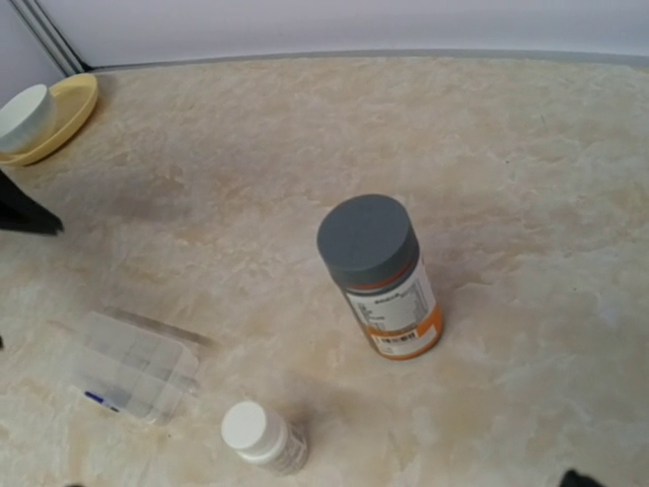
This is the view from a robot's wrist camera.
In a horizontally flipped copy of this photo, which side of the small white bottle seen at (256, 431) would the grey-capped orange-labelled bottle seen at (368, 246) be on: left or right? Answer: left
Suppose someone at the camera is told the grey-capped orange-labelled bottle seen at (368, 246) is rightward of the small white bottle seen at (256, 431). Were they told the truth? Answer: yes
